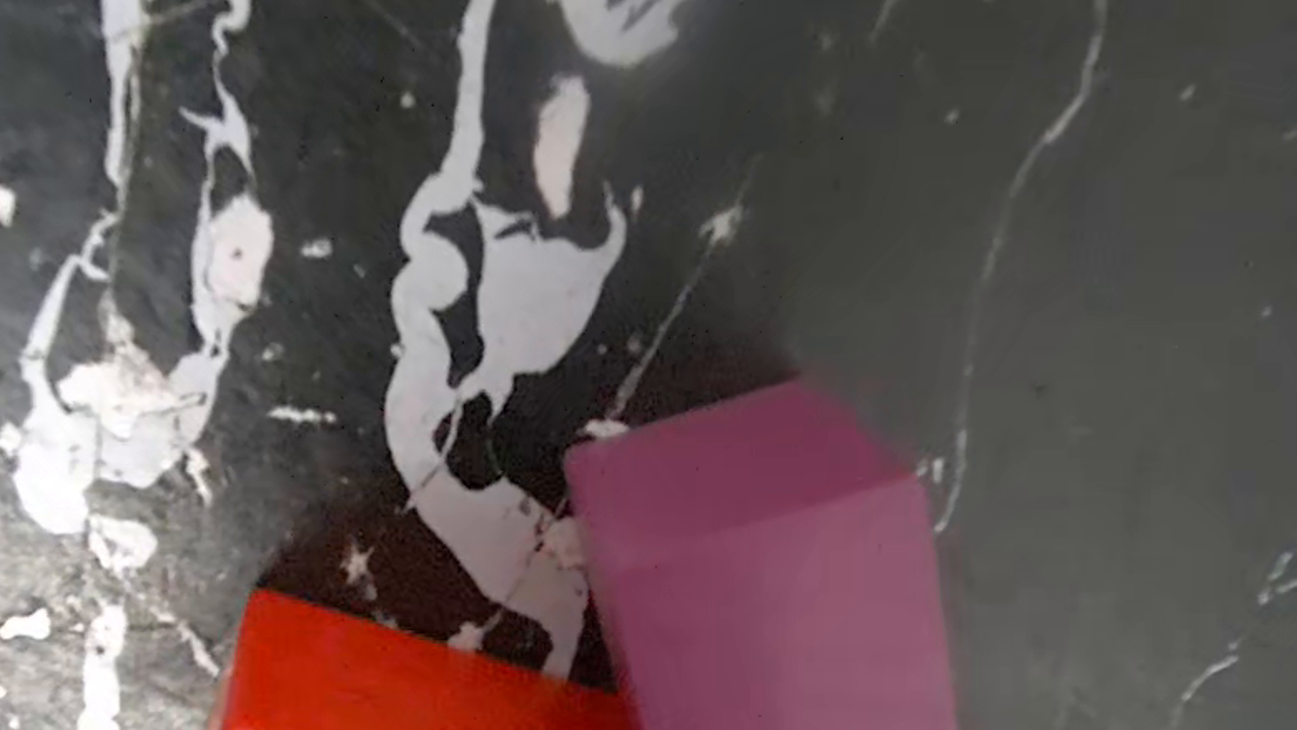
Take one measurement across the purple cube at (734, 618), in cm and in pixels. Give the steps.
Physical size ≈ 3.0 cm
Edges: (614, 654), (936, 558)
Size in the image = √((936 - 614)² + (654 - 558)²) = 336 px
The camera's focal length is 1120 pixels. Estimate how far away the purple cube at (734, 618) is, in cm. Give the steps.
Distance = focal length · physical size / size in the image = 1120 · 3.0 / 336 = 10.0 cm
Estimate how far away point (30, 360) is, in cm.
11.7
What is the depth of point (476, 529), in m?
0.127
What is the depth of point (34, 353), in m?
0.117
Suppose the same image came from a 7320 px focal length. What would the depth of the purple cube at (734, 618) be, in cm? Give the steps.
Distance = focal length · physical size / size in the image = 7320 · 3.0 / 336 = 65.4 cm
